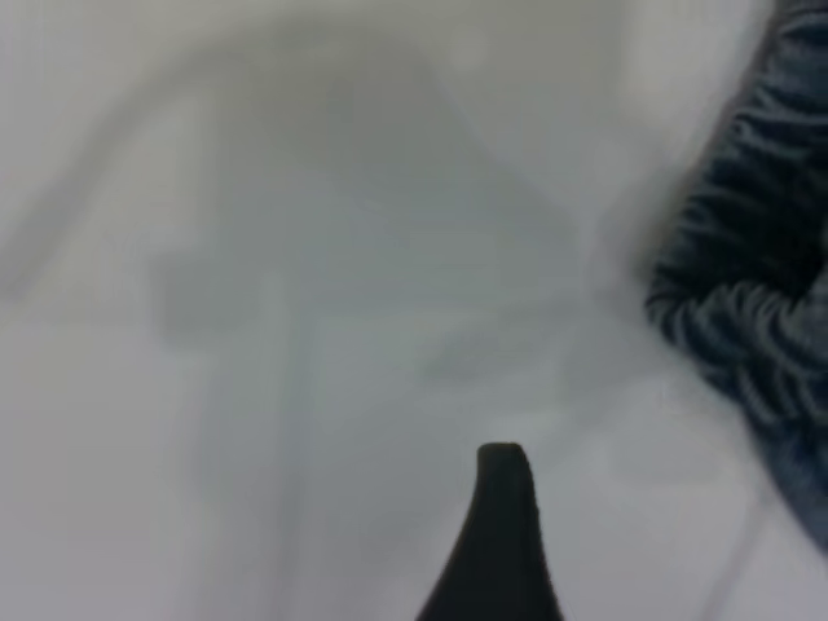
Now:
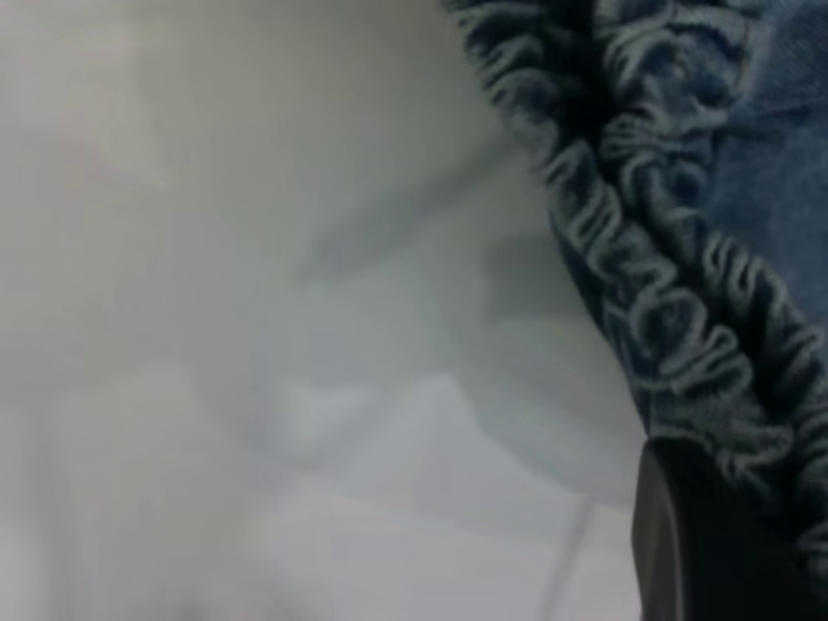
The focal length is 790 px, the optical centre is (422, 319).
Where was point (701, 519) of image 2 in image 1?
on the gripper
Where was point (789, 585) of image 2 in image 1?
on the gripper
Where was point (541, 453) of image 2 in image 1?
out of view
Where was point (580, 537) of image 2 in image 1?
out of view
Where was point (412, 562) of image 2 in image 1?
out of view
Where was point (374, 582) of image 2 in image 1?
out of view
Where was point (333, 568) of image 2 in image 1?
out of view
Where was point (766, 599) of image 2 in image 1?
on the gripper
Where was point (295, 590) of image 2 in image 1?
out of view
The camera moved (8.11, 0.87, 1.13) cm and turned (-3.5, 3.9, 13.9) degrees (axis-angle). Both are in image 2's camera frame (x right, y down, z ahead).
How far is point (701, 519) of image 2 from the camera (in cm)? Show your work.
In image 1: it moves with the camera, so can't triangulate
Estimated depth ≈ 10.0 cm
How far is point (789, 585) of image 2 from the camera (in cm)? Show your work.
In image 1: it moves with the camera, so can't triangulate
Estimated depth ≈ 8.7 cm
